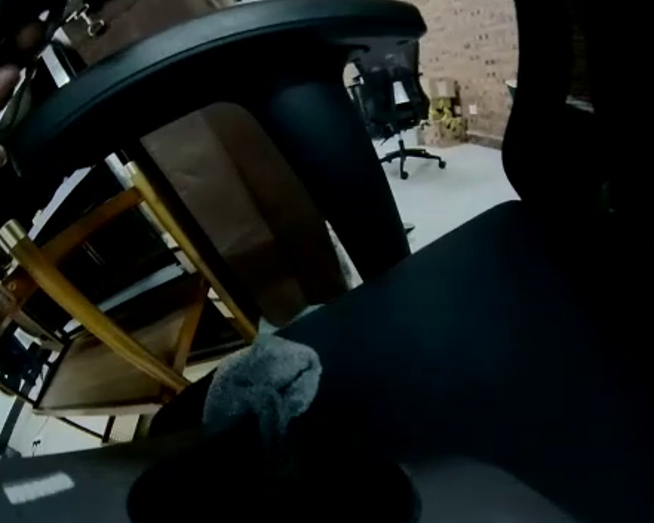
Query: The small grey cloth at (x=258, y=378) or point (x=285, y=314), farther from camera?
Result: point (x=285, y=314)
Query: Point (x=258, y=397) or point (x=174, y=182), farther from camera?
Result: point (x=174, y=182)
Query: Point (x=257, y=209) or point (x=202, y=125), farther from camera?
Result: point (x=257, y=209)
Query: Point (x=192, y=182) or point (x=282, y=199), farther from camera?
Result: point (x=282, y=199)
Query: dist the small grey cloth at (x=258, y=378) to point (x=257, y=209) (mm)?
Result: 425
Query: Can you estimate how far point (x=285, y=314) is from point (x=192, y=182) (mm)?
Result: 415
